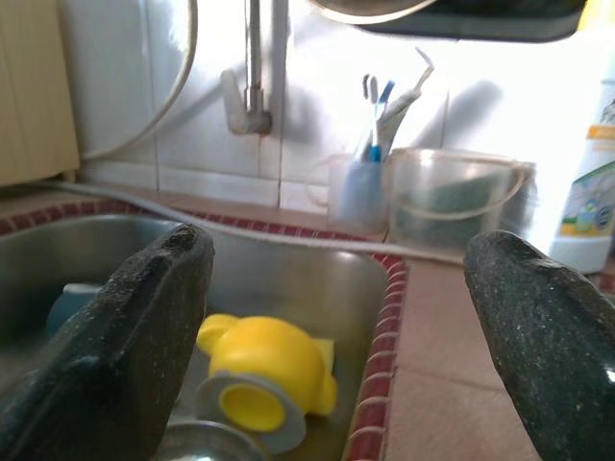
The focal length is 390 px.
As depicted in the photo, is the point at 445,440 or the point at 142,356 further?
the point at 445,440

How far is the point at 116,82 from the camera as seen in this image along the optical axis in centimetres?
53.3

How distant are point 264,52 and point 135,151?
239 millimetres

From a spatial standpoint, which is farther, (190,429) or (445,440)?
(190,429)

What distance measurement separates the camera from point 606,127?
0.30m

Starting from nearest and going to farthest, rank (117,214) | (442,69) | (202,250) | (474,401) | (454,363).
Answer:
(202,250) → (474,401) → (454,363) → (442,69) → (117,214)

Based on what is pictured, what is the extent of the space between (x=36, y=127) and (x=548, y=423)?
1.934 ft

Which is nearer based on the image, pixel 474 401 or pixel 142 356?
pixel 142 356

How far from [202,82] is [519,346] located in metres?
0.50

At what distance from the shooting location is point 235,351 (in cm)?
32.8

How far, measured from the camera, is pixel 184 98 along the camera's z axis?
1.676 feet

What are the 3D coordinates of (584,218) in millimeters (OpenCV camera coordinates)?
(234, -6, 325)

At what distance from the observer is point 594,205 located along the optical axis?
323mm

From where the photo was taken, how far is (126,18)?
504 millimetres

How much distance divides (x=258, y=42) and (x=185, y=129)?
0.517 feet

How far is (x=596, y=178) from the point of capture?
0.32 m

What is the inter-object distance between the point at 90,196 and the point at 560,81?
53.8 cm

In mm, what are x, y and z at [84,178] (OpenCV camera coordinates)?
(-339, -73, 584)

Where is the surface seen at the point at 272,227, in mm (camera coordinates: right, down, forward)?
(-40, 1, 442)

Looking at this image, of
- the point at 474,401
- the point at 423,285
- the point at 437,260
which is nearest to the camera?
the point at 474,401

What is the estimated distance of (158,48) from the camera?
502mm

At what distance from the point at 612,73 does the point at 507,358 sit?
0.31m

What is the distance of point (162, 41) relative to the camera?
0.50 metres
